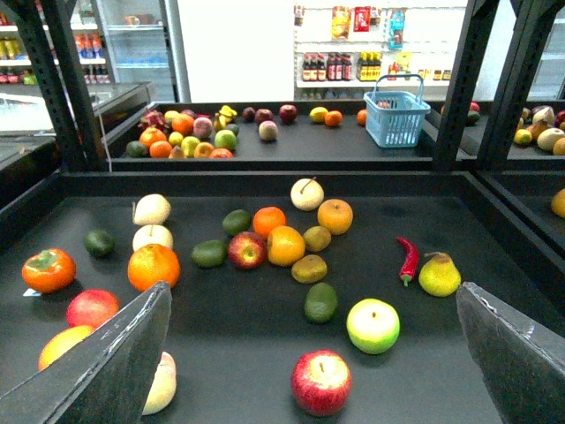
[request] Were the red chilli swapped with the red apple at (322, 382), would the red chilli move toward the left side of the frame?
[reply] Yes
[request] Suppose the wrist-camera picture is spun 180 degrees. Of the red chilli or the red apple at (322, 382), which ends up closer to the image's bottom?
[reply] The red chilli
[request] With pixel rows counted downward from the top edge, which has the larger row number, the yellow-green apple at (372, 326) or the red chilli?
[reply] The yellow-green apple
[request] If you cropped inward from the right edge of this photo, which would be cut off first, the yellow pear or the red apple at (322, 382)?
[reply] The yellow pear
